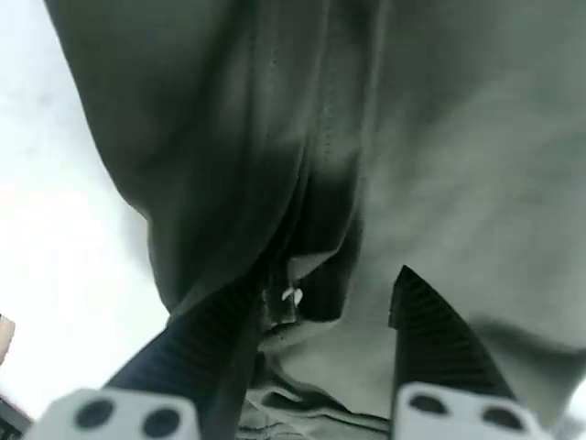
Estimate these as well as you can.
Estimate the camera's range to the point at x=457, y=120. Answer in mm. Reply in plain English.
=> 126 mm or so.
Estimate the camera's range to the point at x=541, y=161. Answer in mm. Reply in plain English.
=> 131 mm or so.
Estimate the camera's range to the point at x=375, y=38. Answer in mm. Reply in plain English.
=> 115 mm or so.
Estimate the camera's range to the point at x=195, y=63. Answer in mm. Reply in plain English.
=> 121 mm or so.
Estimate the camera's range to the point at x=141, y=95. Answer in mm. Reply in plain English.
=> 126 mm or so.
